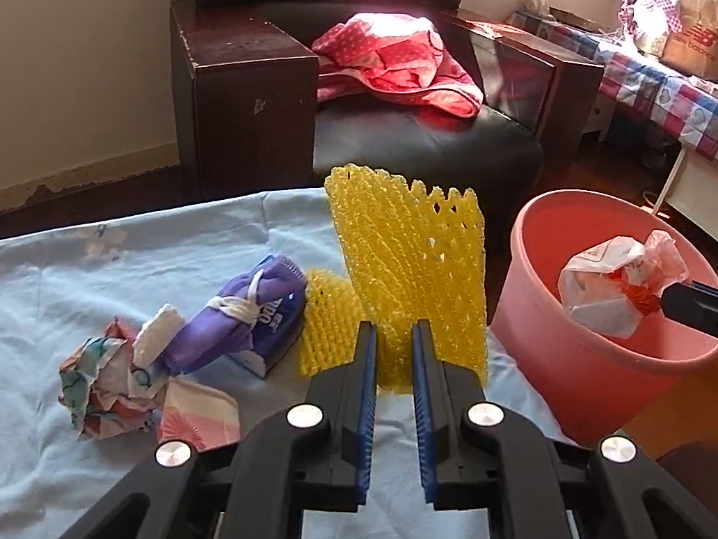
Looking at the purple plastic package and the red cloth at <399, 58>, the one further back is the red cloth.
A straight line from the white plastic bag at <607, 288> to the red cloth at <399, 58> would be 861 millimetres long.
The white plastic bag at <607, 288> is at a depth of 198 millimetres.
